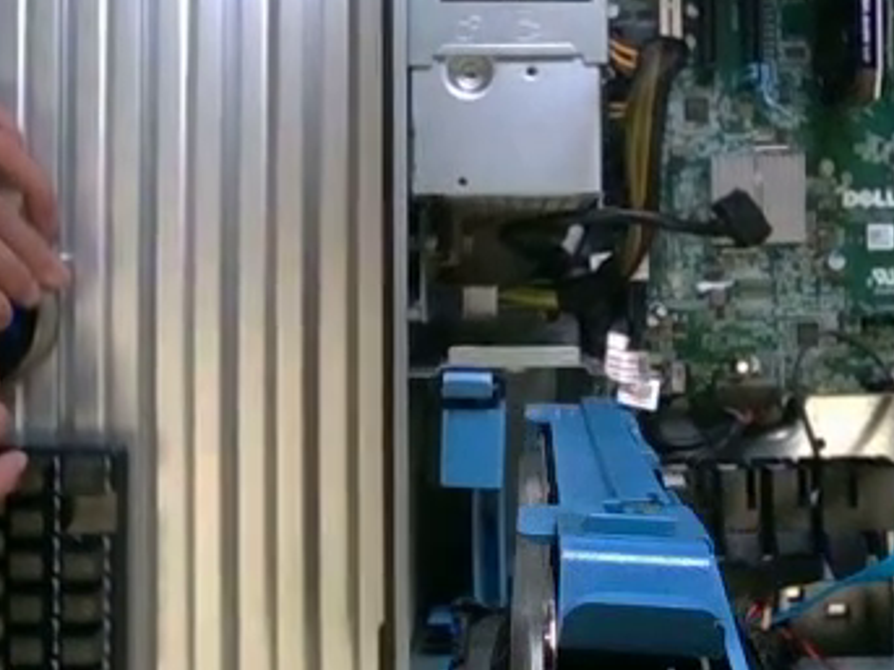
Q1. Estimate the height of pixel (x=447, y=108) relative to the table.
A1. Pixel (x=447, y=108) is 6.7 in above the table.

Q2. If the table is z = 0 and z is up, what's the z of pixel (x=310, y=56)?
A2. Measured up from the table, pixel (x=310, y=56) is at 0.0 in.

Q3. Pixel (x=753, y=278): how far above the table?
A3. Measured up from the table, pixel (x=753, y=278) is at 0.8 in.

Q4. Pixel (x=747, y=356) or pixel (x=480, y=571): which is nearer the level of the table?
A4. Of pixel (x=747, y=356) and pixel (x=480, y=571), pixel (x=747, y=356) is lower.

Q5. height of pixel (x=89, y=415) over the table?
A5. Pixel (x=89, y=415) is 0.0 in above the table.

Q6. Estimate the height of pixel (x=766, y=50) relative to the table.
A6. Relative to the table, the height of pixel (x=766, y=50) is 0.8 in.

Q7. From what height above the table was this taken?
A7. The camera is 20.1 in above the table.

